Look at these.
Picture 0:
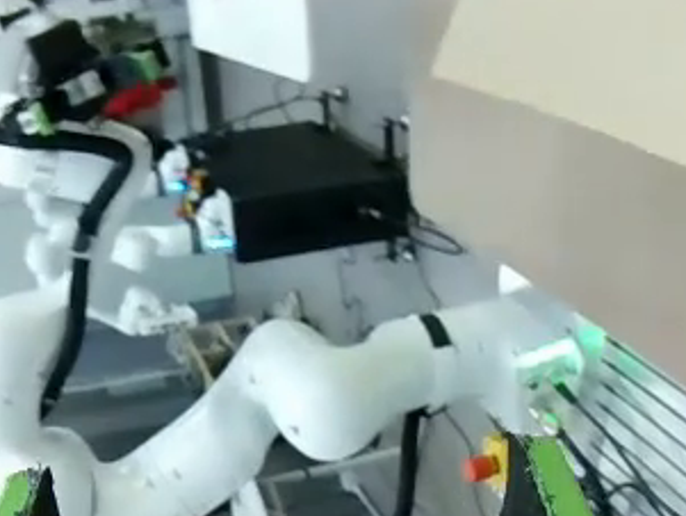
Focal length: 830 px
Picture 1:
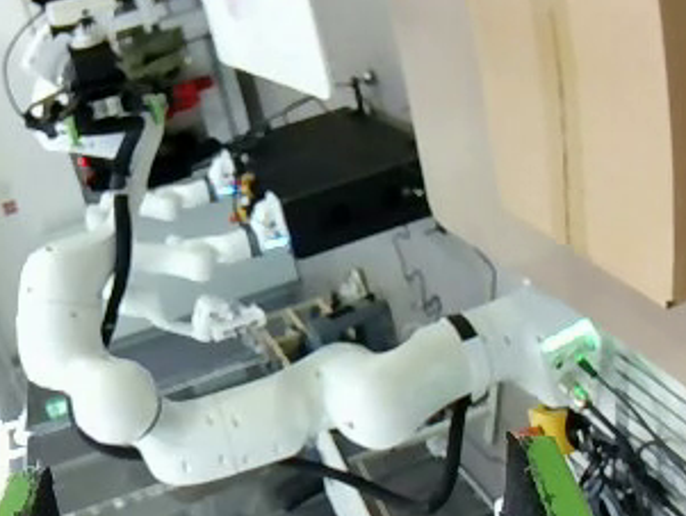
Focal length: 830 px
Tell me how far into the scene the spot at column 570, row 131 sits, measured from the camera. 61.0cm.
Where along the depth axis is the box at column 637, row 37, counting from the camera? 49.6cm.
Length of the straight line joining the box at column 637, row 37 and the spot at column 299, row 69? 143.3cm.
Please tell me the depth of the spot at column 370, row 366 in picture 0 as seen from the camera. 91.2cm.
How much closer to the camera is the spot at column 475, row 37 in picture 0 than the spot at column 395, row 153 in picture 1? 251.6cm.
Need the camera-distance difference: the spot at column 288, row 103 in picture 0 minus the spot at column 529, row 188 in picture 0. 294.5cm.
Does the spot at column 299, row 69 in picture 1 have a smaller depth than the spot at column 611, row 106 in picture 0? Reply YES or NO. NO.
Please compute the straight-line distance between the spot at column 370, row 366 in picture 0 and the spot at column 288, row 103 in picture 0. 298.1cm.
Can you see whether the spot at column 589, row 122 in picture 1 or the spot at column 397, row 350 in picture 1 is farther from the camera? The spot at column 397, row 350 in picture 1.
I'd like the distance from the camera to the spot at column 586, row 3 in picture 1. 53.3cm.
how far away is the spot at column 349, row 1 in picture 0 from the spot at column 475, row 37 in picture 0 285.1cm.
